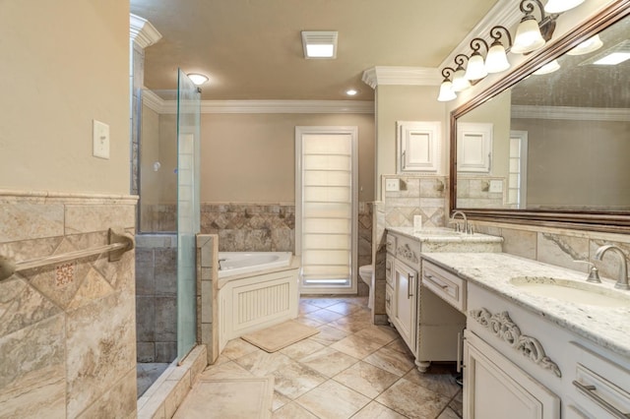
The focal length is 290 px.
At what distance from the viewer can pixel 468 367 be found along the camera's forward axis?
1.21 metres

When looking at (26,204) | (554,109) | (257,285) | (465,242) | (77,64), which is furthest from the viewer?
(257,285)

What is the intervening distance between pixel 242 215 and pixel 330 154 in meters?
1.35

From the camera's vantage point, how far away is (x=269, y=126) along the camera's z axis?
363cm

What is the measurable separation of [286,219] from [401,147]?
1.64 m

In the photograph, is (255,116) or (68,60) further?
(255,116)

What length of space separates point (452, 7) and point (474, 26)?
0.31 m

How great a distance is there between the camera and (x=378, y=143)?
2730 millimetres

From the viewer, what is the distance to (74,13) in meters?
0.85

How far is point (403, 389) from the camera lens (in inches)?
70.1

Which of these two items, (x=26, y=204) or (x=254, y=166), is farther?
(x=254, y=166)

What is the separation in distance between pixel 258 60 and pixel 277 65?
173 mm

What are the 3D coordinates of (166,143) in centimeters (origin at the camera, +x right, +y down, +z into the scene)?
(-135, -61, 264)

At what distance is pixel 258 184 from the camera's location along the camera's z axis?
365cm

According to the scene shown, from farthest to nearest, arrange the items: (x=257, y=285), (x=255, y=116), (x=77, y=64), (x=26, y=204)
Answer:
(x=255, y=116) → (x=257, y=285) → (x=77, y=64) → (x=26, y=204)

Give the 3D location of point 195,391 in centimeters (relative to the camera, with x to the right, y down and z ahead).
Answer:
(-72, 110, 174)

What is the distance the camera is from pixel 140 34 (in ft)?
6.69

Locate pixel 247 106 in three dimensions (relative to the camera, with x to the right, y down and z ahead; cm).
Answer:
(-84, -128, 359)

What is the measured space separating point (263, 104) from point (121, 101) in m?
2.65

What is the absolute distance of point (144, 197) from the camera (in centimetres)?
234

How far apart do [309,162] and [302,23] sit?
1.83 metres

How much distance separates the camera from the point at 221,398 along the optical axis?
1694mm

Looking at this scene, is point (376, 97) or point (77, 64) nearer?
point (77, 64)
